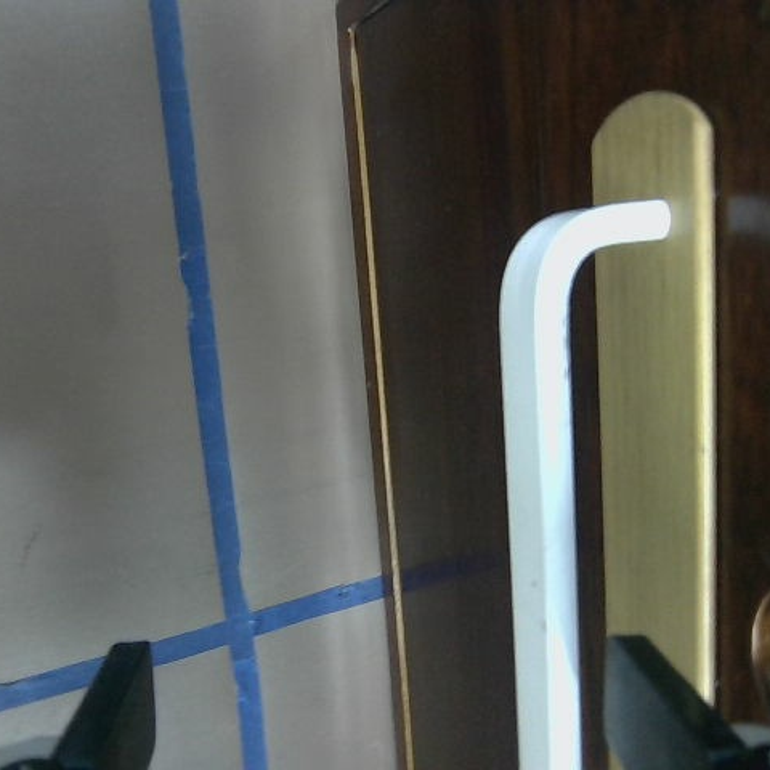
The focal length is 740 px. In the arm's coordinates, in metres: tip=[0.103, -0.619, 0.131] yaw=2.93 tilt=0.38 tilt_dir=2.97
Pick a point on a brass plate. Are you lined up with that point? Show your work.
Brass plate: pixel (653, 145)
Going straight down, the gripper lands at: (219, 508)
Error right in the picture ≈ 0.048 m
Error up in the picture ≈ 0.103 m
Picture right, in the arm's axes = (cos(yaw), sin(yaw)) = (cos(2.93), sin(2.93)) = (-0.978, 0.210)
Picture up, in the arm's axes = (-sin(yaw), cos(yaw)) = (-0.210, -0.978)
Move = error right × picture right + error up × picture up = 0.048 × (-0.978, 0.210) + 0.103 × (-0.210, -0.978) = (-0.069, -0.091) m
Target = tip + move = (0.103, -0.619) + (-0.069, -0.091) = (0.034, -0.710) m
Length of the move = √((-0.069)² + (-0.091)²) = 0.114 m
Lined up (within 0.02 m)? 0.114 ≥ 0.02, so no
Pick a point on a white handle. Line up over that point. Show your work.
White handle: pixel (546, 257)
Going straight down, the gripper lands at: (219, 508)
Error right in the picture ≈ 0.023 m
Error up in the picture ≈ 0.083 m
Picture right, in the arm's axes = (cos(yaw), sin(yaw)) = (cos(2.93), sin(2.93)) = (-0.978, 0.210)
Picture up, in the arm's axes = (-sin(yaw), cos(yaw)) = (-0.210, -0.978)
Move = error right × picture right + error up × picture up = 0.023 × (-0.978, 0.210) + 0.083 × (-0.210, -0.978) = (-0.040, -0.076) m
Target = tip + move = (0.103, -0.619) + (-0.040, -0.076) = (0.063, -0.695) m
Length of the move = √((-0.040)² + (-0.076)²) = 0.086 m
Already lined up (within 0.02 m)? 0.086 ≥ 0.02, so no
